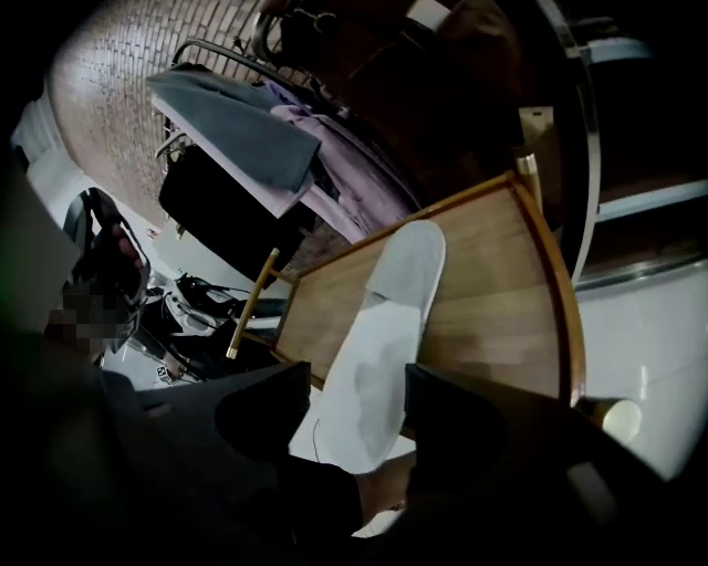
The spot at 353,167 is how far from the spot at 218,265? Measure in cm. A rough figure will do. Format: JSON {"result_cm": 174}
Determine whether the spot at 242,169 or the spot at 218,265 is closer to the camera. Format: JSON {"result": "spot at 242,169"}
Which is nearer to the camera, would you say: the spot at 353,167 or the spot at 295,324? Format: JSON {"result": "spot at 353,167"}
How far is the spot at 260,171 beyond the spot at 290,144 as seen from the camera? Measure in cm. A rough figure will do. Format: JSON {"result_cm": 4}
